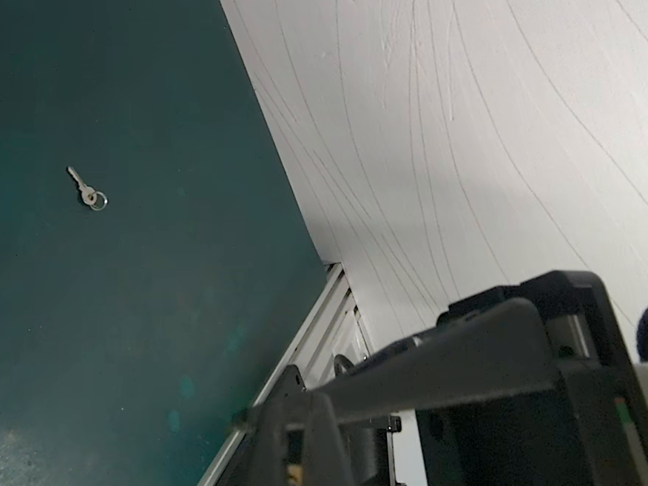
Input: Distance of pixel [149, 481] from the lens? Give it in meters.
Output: That's 0.42 meters.
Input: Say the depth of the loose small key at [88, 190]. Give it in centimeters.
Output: I'd say 40 centimeters.
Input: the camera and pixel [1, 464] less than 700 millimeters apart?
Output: Yep
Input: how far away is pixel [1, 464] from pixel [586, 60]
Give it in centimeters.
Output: Around 64 centimeters.
